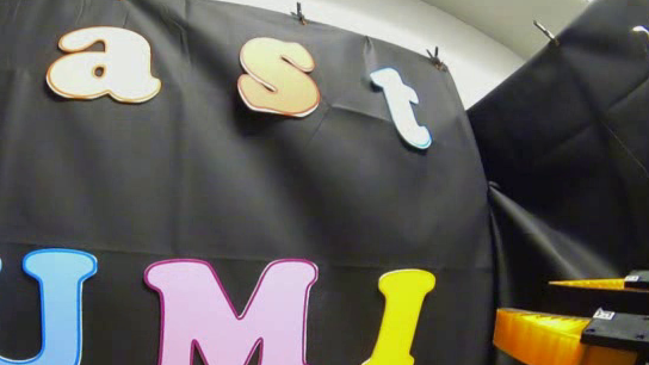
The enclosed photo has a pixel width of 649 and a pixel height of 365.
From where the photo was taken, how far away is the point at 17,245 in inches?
19.12

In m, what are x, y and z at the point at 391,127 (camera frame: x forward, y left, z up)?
(1.008, -0.189, 0.165)

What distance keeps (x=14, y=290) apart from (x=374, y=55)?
3.740 ft

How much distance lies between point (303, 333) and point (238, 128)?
506 millimetres

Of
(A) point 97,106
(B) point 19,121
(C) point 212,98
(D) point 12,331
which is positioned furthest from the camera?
(C) point 212,98

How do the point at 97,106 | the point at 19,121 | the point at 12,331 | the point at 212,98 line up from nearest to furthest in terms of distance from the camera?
the point at 12,331 → the point at 19,121 → the point at 97,106 → the point at 212,98

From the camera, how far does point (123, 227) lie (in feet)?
1.98

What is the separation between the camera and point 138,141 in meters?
0.67

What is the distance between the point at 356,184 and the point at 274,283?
317 mm

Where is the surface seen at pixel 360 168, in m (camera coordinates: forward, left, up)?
(0.908, -0.088, 0.037)

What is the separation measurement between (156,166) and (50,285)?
32.6cm

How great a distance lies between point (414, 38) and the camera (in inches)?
56.72

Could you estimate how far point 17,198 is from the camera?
507mm

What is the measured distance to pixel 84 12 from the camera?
2.343ft

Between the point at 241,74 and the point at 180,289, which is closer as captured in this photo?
the point at 180,289

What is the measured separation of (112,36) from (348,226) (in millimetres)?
718

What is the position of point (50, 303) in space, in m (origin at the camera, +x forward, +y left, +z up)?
(0.491, 0.452, -0.234)

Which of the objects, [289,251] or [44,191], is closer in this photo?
[44,191]

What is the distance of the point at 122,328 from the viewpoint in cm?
55.5

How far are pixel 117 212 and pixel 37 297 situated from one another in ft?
0.76

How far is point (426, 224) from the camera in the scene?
97.1 centimetres

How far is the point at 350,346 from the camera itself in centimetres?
80.1
